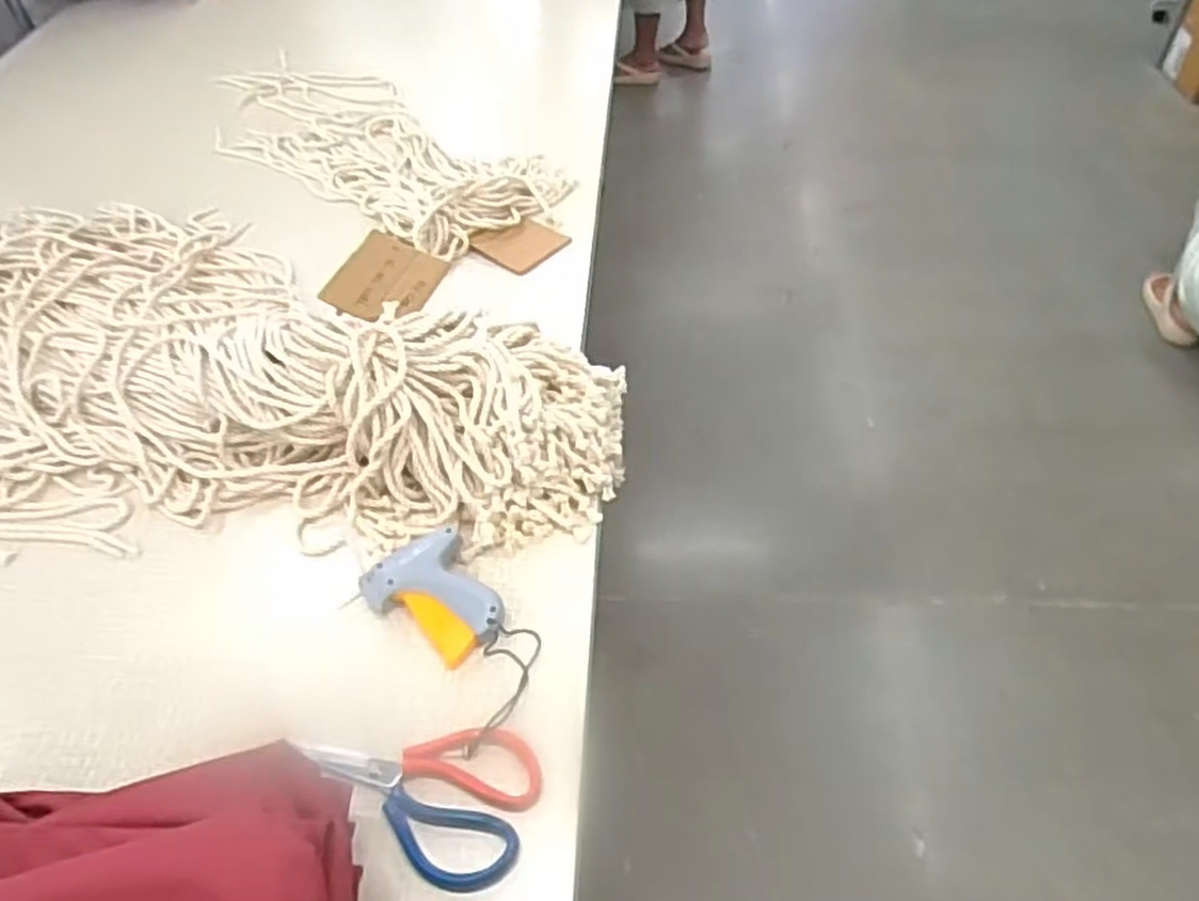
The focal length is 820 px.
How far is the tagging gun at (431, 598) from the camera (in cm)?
69.1
